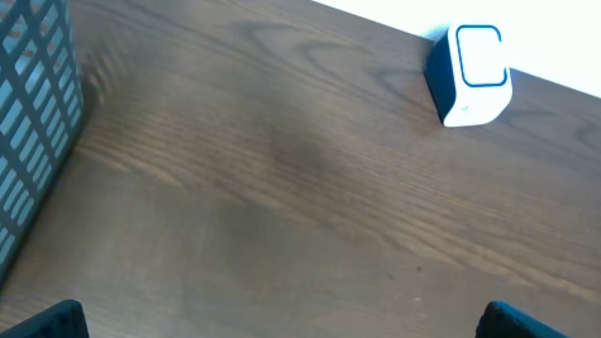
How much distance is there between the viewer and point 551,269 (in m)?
0.529

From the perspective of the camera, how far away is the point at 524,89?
0.658m

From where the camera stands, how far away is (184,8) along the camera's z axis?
565mm

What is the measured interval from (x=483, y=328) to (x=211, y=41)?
0.528 m

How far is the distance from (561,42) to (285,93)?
415 mm

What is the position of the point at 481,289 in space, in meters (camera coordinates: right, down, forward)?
(0.214, 0.143, 0.494)

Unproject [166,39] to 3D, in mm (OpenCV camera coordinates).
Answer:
(-177, -170, 536)

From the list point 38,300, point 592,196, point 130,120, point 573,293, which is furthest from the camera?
point 592,196

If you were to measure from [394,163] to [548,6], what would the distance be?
0.998ft

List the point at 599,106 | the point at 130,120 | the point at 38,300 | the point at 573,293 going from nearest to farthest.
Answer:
1. the point at 38,300
2. the point at 130,120
3. the point at 573,293
4. the point at 599,106

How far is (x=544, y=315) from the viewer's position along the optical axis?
1.638 feet

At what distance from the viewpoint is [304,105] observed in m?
0.544

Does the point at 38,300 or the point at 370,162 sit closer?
the point at 38,300

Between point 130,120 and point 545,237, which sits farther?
point 545,237

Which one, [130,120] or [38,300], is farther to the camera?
[130,120]

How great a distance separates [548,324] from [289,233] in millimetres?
329

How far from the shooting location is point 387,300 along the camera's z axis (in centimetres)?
46.0

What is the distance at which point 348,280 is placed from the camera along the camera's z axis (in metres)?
0.459

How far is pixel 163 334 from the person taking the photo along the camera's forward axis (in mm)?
390

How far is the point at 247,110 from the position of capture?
52.0 cm

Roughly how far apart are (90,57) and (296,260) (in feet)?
1.157

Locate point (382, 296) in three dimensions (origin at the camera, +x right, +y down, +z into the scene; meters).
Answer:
(0.091, 0.143, 0.461)

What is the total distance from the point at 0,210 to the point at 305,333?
0.985ft
